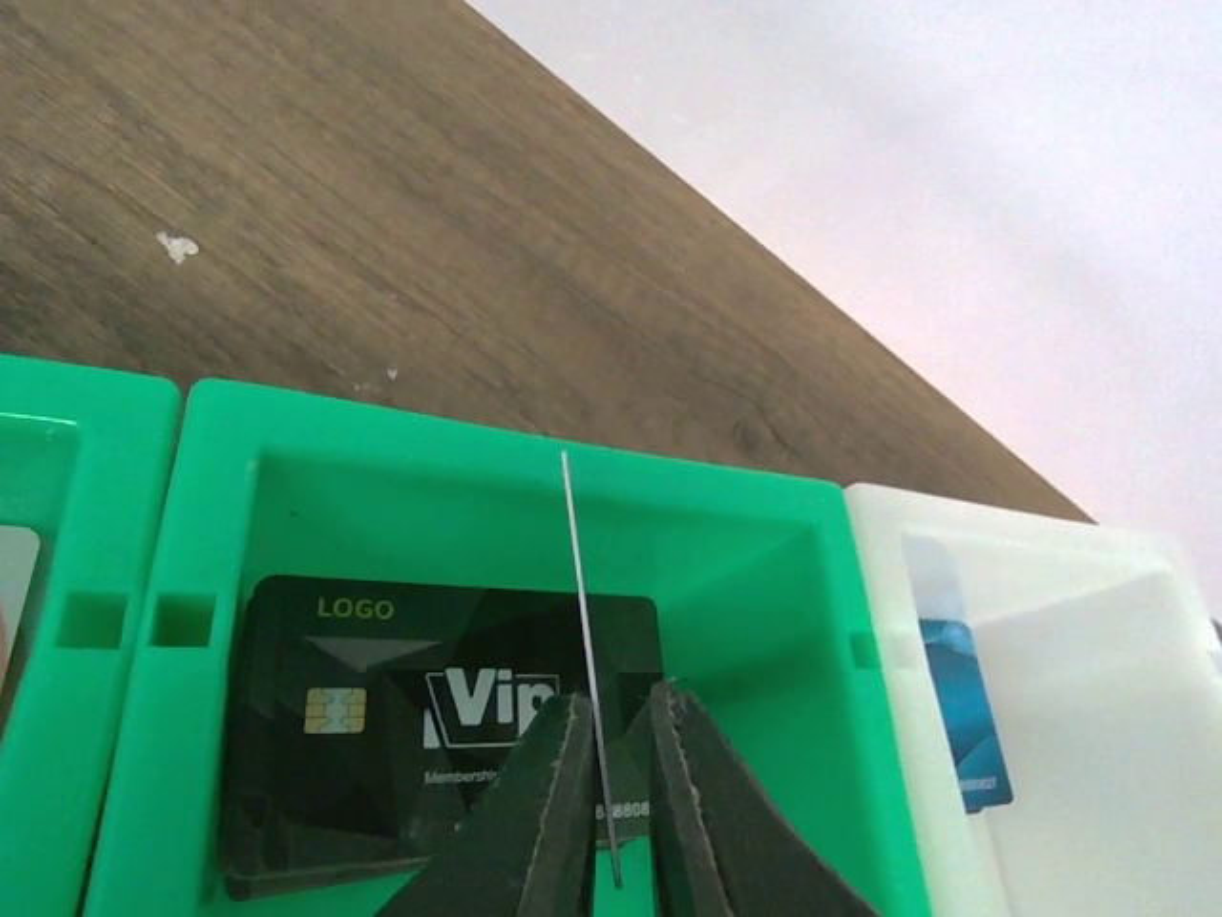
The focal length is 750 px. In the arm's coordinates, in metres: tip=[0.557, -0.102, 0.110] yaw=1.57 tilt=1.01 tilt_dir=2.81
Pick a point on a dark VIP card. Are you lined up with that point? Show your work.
Dark VIP card: pixel (382, 726)
Going straight down, the gripper lands at: (461, 787)
Offset right in the picture ≈ -0.017 m
Offset up in the picture ≈ 0.011 m
Picture right, in the arm's axes = (cos(yaw), sin(yaw)) = (cos(1.57), sin(1.57)) = (0.001, 1.000)
Picture up, in the arm's axes = (-sin(yaw), cos(yaw)) = (-1.000, 0.001)
Move = offset right · picture right + offset up · picture up = -0.017 · (0.001, 1.000) + 0.011 · (-1.000, 0.001) = (-0.011, -0.017) m
Target = tip + move = (0.557, -0.102) + (-0.011, -0.017) = (0.546, -0.119) m
Length of the move = √((-0.011)² + (-0.017)²) = 0.02025 m
Lined up (within 0.02 m)? 0.02025 ≥ 0.02, so no
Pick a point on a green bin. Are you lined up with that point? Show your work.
Green bin: pixel (210, 497)
Going straight down, the gripper lands at: (461, 787)
Offset right in the picture ≈ -0.054 m
Offset up in the picture ≈ 0.030 m
Picture right, in the arm's axes = (cos(yaw), sin(yaw)) = (cos(1.57), sin(1.57)) = (0.001, 1.000)
Picture up, in the arm's axes = (-sin(yaw), cos(yaw)) = (-1.000, 0.001)
Move = offset right · picture right + offset up · picture up = -0.054 · (0.001, 1.000) + 0.030 · (-1.000, 0.001) = (-0.030, -0.054) m
Target = tip + move = (0.557, -0.102) + (-0.030, -0.054) = (0.527, -0.156) m
Length of the move = √((-0.030)² + (-0.054)²) = 0.062 m
Lined up (within 0.02 m)? 0.062 ≥ 0.02, so no
